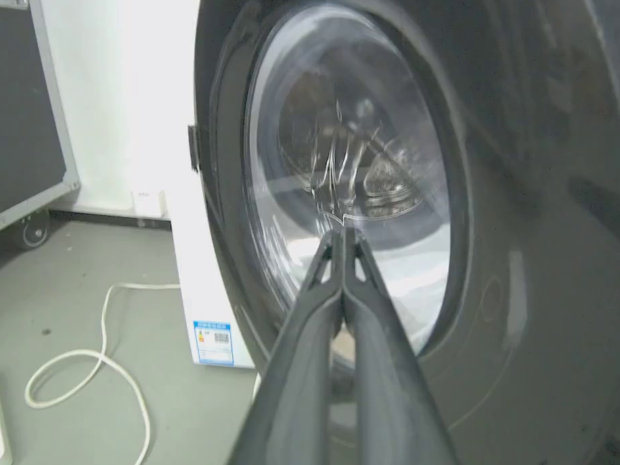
Could you figure out which of the surface at (96, 369) and the surface at (3, 106) is farther away?
(A) the surface at (3, 106) (B) the surface at (96, 369)
Answer: (A)
Please determine how far apart the surface at (103, 106) and the surface at (3, 106) are.
(A) 23.0 cm (B) 8.5 cm (C) 14.0 cm
Answer: (A)
which one is more distant the surface at (87, 5) or the surface at (104, 229)
(A) the surface at (104, 229) (B) the surface at (87, 5)
Answer: (A)
please estimate depth for the surface at (103, 106)
(A) 35.0 cm (B) 104.2 cm (C) 20.3 cm (D) 60.4 cm
Answer: (B)
How much distance separates the camera from the surface at (0, 158)?
(A) 91.1 cm (B) 49.0 cm
Answer: (A)
Tell me the distance from the viewpoint to the surface at (17, 86).
(A) 436.2 cm (B) 91.4 cm (C) 41.8 cm (D) 199.6 cm
Answer: (B)
